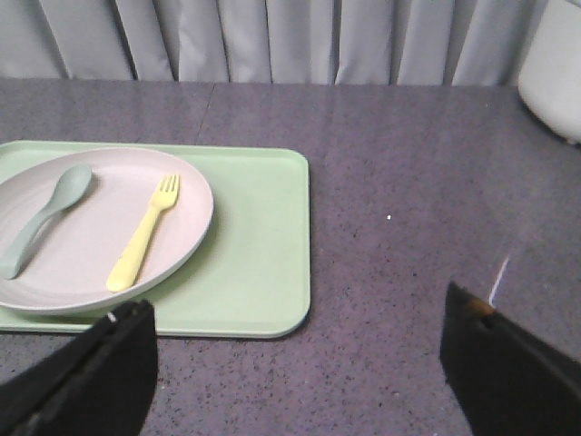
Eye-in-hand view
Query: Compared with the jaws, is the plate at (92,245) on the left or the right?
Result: left
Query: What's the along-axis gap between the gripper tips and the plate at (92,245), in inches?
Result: 11.1 inches
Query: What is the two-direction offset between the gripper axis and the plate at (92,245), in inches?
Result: left by 7.4 inches; down by 4.3 inches
